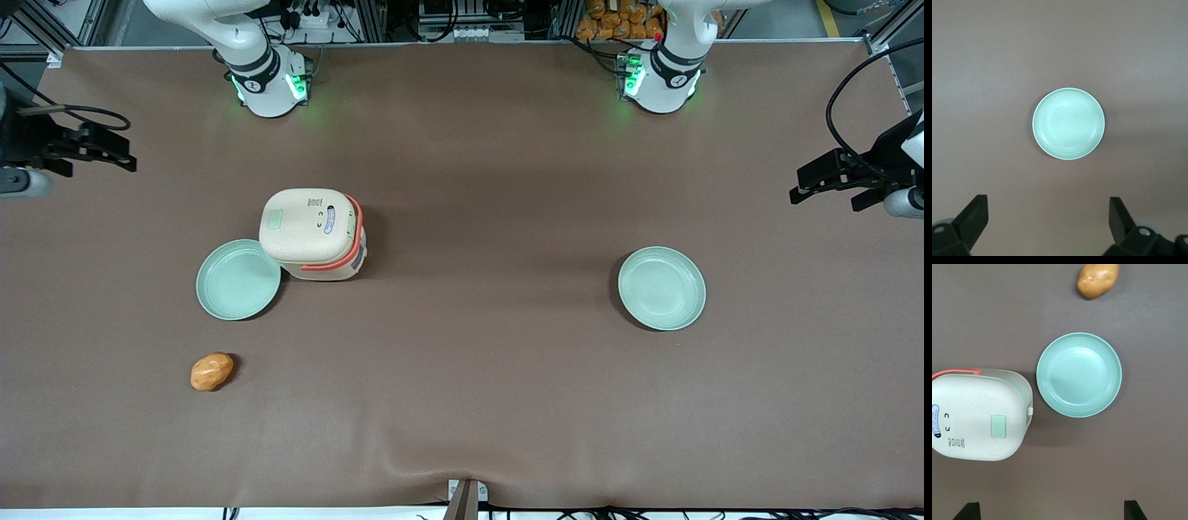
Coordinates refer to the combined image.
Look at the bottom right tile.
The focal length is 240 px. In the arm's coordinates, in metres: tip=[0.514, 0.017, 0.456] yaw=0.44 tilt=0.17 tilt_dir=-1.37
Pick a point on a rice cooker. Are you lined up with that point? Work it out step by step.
Rice cooker: pixel (976, 415)
Going straight down, the gripper lands at: (1074, 382)
Error right in the picture ≈ -0.168 m
Error up in the picture ≈ -0.026 m
Picture right, in the arm's axes = (cos(yaw), sin(yaw)) = (cos(0.44), sin(0.44)) = (0.905, 0.426)
Picture up, in the arm's axes = (-sin(yaw), cos(yaw)) = (-0.426, 0.905)
Move = error right * picture right + error up * picture up = -0.168 * (0.905, 0.426) + (-0.026) * (-0.426, 0.905) = (-0.141, -0.095) m
Goal = tip + move = (0.514, 0.017) + (-0.141, -0.095) = (0.373, -0.078) m
Length of the move = sqrt((-0.141)^2 + (-0.095)^2) = 0.170 m
Lined up (within 0.02 m)? 0.170 >= 0.02, so no
